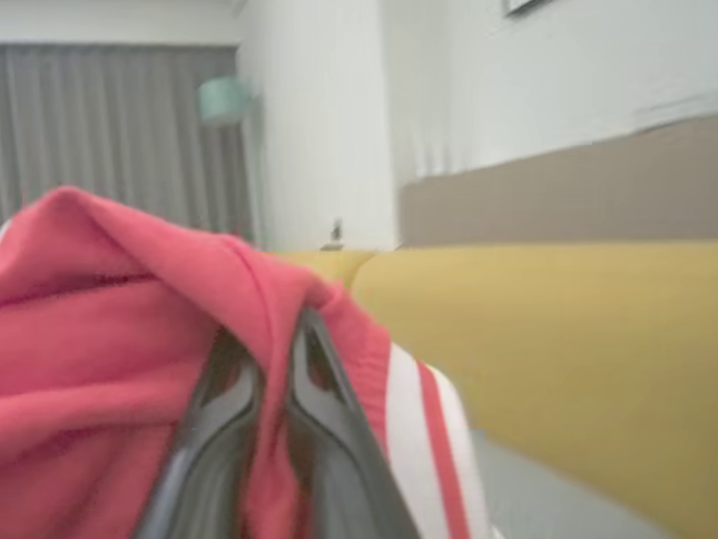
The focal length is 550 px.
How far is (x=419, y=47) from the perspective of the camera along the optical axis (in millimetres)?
2062

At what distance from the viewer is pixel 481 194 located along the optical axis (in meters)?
1.604

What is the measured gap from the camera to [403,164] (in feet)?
6.644

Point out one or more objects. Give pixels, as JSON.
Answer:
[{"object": "garment", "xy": [5, 393]}]

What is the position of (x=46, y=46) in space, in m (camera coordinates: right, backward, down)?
(-1.970, -3.190, -1.428)

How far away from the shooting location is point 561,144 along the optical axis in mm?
1670

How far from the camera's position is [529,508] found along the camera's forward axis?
2.481ft

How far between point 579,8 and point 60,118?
2997 mm

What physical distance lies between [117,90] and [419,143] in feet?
7.733

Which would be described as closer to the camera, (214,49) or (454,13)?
(454,13)

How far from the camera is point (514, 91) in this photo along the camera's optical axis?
71.92 inches

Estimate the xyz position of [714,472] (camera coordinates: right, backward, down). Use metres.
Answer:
(0.438, -0.727, 0.254)

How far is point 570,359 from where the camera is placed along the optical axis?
92.3cm

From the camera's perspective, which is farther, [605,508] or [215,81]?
[215,81]

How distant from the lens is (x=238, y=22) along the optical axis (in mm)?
3724

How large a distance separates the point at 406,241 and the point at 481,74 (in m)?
0.620

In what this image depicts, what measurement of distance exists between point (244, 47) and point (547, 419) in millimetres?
3410

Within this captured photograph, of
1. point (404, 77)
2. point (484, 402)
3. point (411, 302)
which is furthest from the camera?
point (404, 77)
